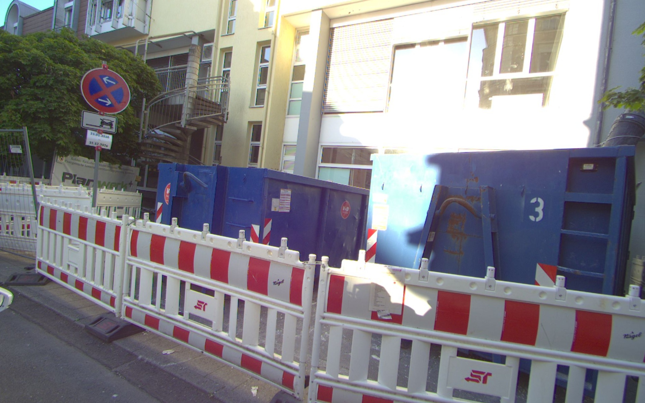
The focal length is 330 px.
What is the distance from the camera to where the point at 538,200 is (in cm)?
296

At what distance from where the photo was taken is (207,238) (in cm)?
457

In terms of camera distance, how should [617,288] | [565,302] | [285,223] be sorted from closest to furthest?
[617,288] → [565,302] → [285,223]

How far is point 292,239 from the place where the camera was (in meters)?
4.54

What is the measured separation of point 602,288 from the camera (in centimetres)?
269

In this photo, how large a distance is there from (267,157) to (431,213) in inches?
365

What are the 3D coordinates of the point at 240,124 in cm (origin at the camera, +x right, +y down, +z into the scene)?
(-315, -311, 1243)

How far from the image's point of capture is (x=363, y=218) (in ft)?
19.8

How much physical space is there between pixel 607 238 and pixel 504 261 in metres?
0.76

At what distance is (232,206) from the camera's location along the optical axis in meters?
4.27

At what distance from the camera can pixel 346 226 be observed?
564 centimetres

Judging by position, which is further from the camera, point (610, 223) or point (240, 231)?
point (240, 231)

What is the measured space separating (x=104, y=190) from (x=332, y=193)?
869 cm

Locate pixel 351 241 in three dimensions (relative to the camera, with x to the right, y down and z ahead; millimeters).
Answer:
(493, 533, 5857)

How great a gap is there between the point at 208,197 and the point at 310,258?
169cm

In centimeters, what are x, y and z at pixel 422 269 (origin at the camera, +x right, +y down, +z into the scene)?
(104, 59, 348)

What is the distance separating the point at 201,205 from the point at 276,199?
4.03 feet

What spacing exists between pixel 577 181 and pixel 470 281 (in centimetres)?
125

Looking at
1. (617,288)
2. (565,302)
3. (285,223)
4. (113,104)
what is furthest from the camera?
(113,104)

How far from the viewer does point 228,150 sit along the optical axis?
497 inches

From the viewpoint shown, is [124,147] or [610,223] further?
[124,147]

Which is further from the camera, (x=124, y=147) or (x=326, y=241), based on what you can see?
(x=124, y=147)

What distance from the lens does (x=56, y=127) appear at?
317 inches
